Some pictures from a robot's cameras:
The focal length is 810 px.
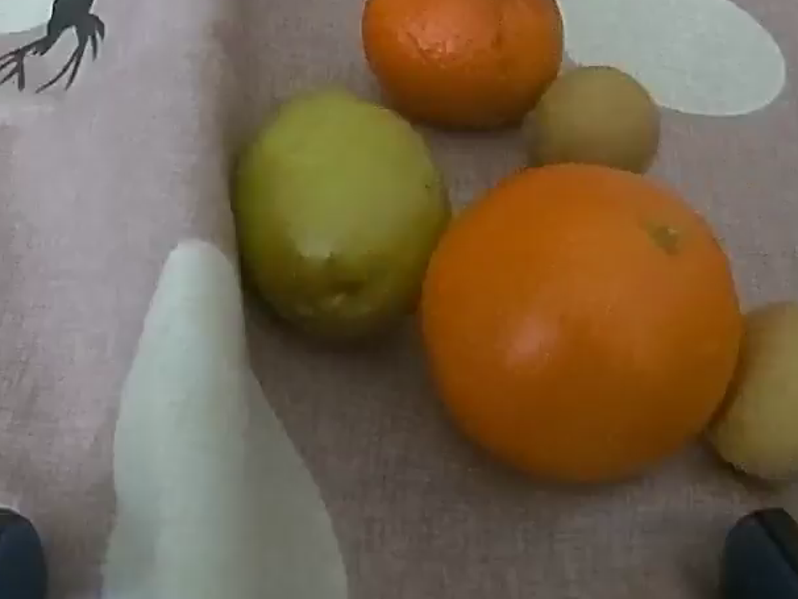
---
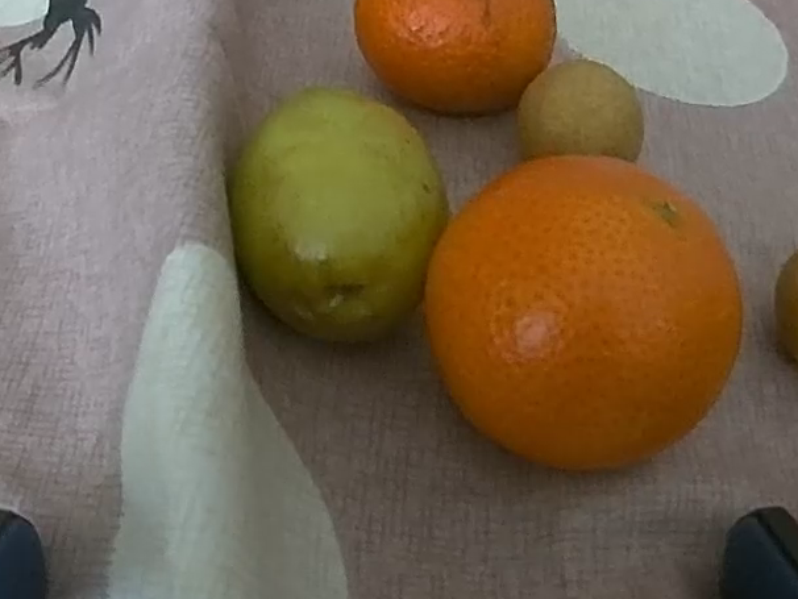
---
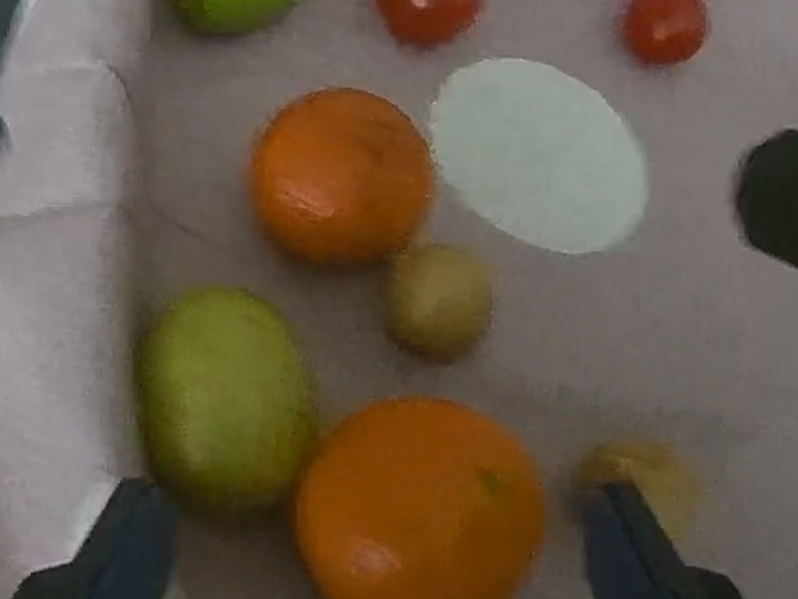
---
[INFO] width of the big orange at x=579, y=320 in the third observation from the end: 4 cm
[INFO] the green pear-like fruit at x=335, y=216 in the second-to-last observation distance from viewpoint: 11 cm
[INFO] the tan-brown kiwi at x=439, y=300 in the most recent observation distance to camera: 17 cm
